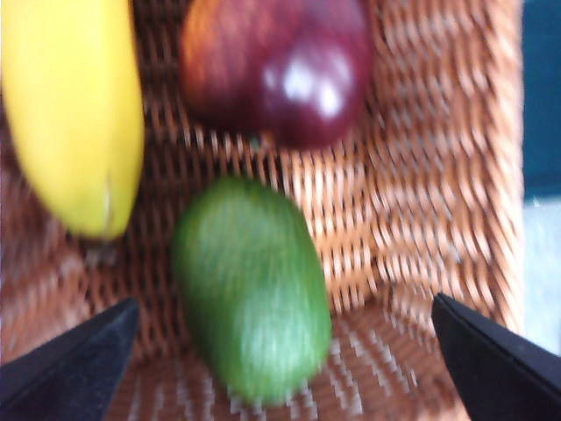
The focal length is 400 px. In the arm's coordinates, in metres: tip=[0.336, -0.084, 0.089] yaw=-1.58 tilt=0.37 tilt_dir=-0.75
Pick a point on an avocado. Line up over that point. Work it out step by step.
Avocado: pixel (250, 290)
Where the gripper would land: (287, 303)
Offset right in the picture ≈ -0.012 m
Offset up in the picture ≈ 0.004 m
Picture right, in the arm's axes = (cos(yaw), sin(yaw)) = (cos(-1.58), sin(-1.58)) = (-0.009, -1.000)
Picture up, in the arm's axes = (-sin(yaw), cos(yaw)) = (1.000, -0.009)
Move = offset right · picture right + offset up · picture up = -0.012 · (-0.009, -1.000) + 0.004 · (1.000, -0.009) = (0.004, 0.012) m
Goal = tip + move = (0.336, -0.084) + (0.004, 0.012) = (0.340, -0.072) m
Distance to move = √(0.004² + 0.012²) = 0.013 m
Lined up before the move (within 0.02 m)? 0.013 < 0.02, so yes
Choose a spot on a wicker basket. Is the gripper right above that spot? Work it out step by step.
Wicker basket: pixel (421, 175)
Where the gripper would land: (287, 303)
Offset right in the picture ≈ 0.063 m
Offset up in the picture ≈ 0.040 m
Picture right, in the arm's axes = (cos(yaw), sin(yaw)) = (cos(-1.58), sin(-1.58)) = (-0.009, -1.000)
Picture up, in the arm's axes = (-sin(yaw), cos(yaw)) = (1.000, -0.009)
Move = offset right · picture right + offset up · picture up = 0.063 · (-0.009, -1.000) + 0.040 · (1.000, -0.009) = (0.039, -0.063) m
Goal = tip + move = (0.336, -0.084) + (0.039, -0.063) = (0.375, -0.147) m
Distance to move = √(0.039² + (-0.063)²) = 0.074 m
Lined up (within 0.02 m)? 0.074 ≥ 0.02, so no
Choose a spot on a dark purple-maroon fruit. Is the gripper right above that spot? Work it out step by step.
Dark purple-maroon fruit: pixel (286, 67)
Where the gripper would land: (287, 303)
Offset right in the picture ≈ -0.002 m
Offset up in the picture ≈ 0.071 m
Picture right, in the arm's axes = (cos(yaw), sin(yaw)) = (cos(-1.58), sin(-1.58)) = (-0.009, -1.000)
Picture up, in the arm's axes = (-sin(yaw), cos(yaw)) = (1.000, -0.009)
Move = offset right · picture right + offset up · picture up = -0.002 · (-0.009, -1.000) + 0.071 · (1.000, -0.009) = (0.071, 0.001) m
Goal = tip + move = (0.336, -0.084) + (0.071, 0.001) = (0.407, -0.083) m
Distance to move = √(0.071² + 0.001²) = 0.071 m
Lined up (within 0.02 m)? 0.071 ≥ 0.02, so no
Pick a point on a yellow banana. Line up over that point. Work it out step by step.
Yellow banana: pixel (74, 113)
Where the gripper would land: (287, 303)
Offset right in the picture ≈ -0.061 m
Offset up in the picture ≈ 0.058 m
Picture right, in the arm's axes = (cos(yaw), sin(yaw)) = (cos(-1.58), sin(-1.58)) = (-0.009, -1.000)
Picture up, in the arm's axes = (-sin(yaw), cos(yaw)) = (1.000, -0.009)
Move = offset right · picture right + offset up · picture up = -0.061 · (-0.009, -1.000) + 0.058 · (1.000, -0.009) = (0.059, 0.060) m
Goal = tip + move = (0.336, -0.084) + (0.059, 0.060) = (0.395, -0.024) m
Distance to move = √(0.059² + 0.060²) = 0.084 m
Lined up before the move (within 0.02 m)? 0.084 ≥ 0.02, so no
